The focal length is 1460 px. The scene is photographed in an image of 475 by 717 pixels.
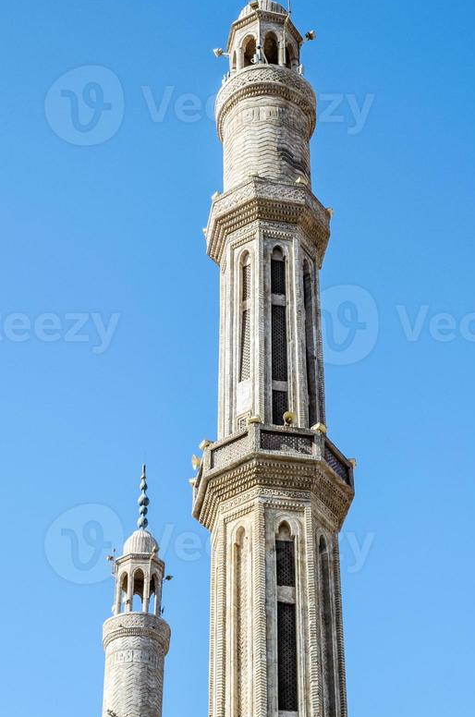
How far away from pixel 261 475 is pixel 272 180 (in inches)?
302

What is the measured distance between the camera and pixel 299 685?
2718 centimetres

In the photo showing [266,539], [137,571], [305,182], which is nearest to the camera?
[266,539]

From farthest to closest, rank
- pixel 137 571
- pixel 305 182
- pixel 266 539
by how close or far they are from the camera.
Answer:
pixel 137 571, pixel 305 182, pixel 266 539

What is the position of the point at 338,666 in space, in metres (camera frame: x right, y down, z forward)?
(1.97, 6.01, 28.46)

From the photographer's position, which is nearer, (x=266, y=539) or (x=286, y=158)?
(x=266, y=539)

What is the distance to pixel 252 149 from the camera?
3459 cm

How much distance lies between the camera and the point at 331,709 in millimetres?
27826

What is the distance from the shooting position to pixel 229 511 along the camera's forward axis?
2963 centimetres

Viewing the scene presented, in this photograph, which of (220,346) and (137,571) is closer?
(220,346)

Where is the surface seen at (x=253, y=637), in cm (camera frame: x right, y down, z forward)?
(30, 524, 2748)

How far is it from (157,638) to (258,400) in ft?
66.6

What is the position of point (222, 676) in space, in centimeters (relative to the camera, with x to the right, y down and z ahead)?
(-29, 604, 2773)

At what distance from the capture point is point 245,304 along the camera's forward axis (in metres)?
32.6

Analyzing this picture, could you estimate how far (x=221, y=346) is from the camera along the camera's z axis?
32319 mm

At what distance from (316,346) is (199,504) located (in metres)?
4.53

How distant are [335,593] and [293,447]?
3.07 meters

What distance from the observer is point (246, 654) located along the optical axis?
27644 mm

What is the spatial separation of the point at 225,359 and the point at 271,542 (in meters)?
4.87

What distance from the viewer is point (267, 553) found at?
28535mm

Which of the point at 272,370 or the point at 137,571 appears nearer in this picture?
the point at 272,370

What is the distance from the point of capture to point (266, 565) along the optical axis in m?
28.4

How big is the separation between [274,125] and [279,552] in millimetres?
11168
